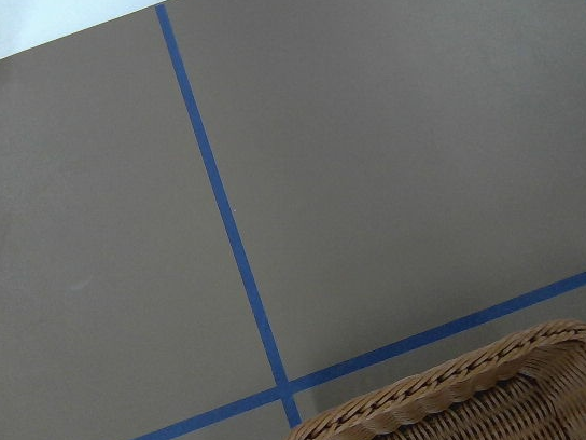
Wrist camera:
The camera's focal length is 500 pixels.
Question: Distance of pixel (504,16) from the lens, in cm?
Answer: Around 50.8 cm.

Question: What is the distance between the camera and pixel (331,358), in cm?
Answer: Around 42.3 cm.

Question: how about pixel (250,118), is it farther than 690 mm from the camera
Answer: No.

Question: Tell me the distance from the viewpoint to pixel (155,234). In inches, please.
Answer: Around 18.4 in.

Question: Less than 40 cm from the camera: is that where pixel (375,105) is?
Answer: No.

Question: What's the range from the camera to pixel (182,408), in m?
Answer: Around 0.420 m.

